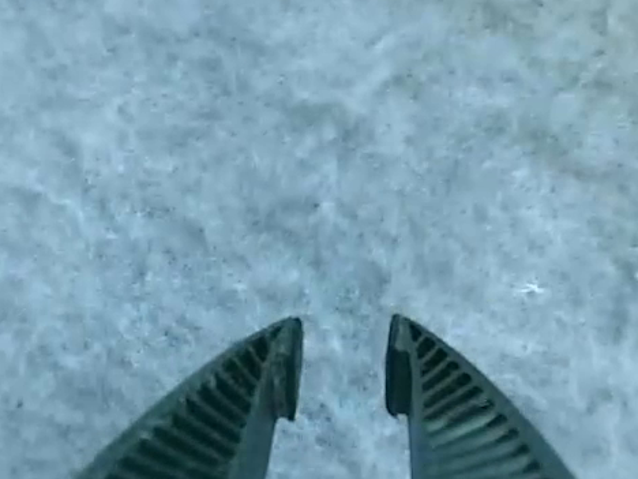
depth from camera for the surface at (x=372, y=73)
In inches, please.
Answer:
6.6in
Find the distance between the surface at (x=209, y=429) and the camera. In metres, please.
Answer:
0.092m
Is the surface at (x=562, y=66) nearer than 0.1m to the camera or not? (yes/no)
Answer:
no
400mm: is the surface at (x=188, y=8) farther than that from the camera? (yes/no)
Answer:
no
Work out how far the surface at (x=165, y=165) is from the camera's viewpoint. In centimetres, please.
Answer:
16.3cm
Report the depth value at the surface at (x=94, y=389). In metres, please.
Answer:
0.148m
